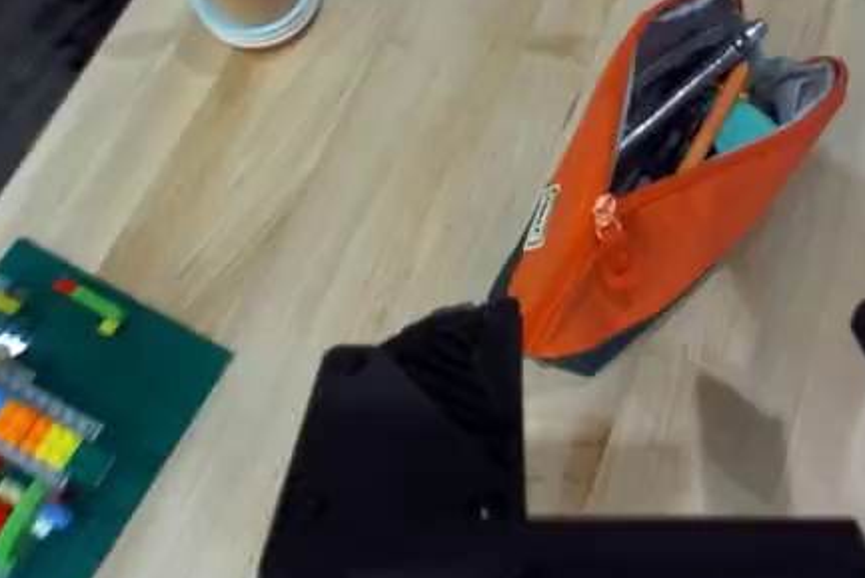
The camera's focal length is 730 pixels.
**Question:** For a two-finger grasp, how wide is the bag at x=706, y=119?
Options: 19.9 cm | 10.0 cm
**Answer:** 10.0 cm

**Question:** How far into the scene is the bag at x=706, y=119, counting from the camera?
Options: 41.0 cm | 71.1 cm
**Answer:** 41.0 cm

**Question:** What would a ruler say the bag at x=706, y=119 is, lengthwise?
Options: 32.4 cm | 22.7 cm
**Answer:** 22.7 cm

